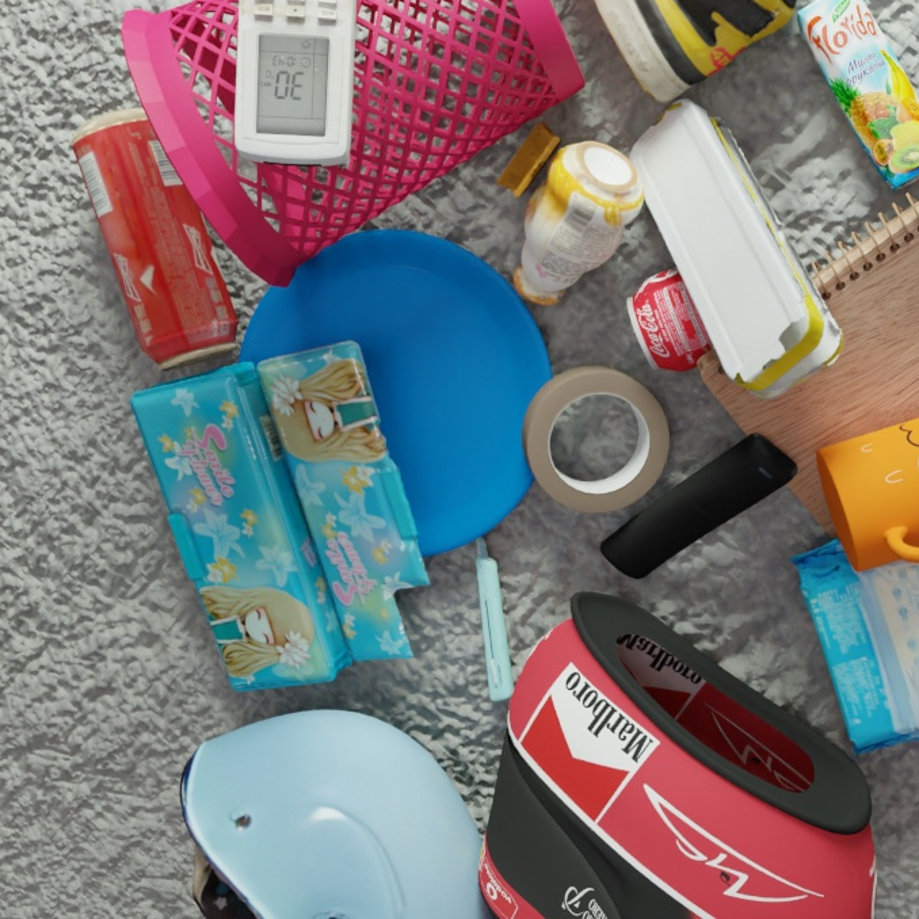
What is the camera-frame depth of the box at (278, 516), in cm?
84.7
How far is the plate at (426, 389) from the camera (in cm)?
85.2
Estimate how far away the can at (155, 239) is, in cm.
84.4
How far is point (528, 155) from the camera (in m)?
0.753
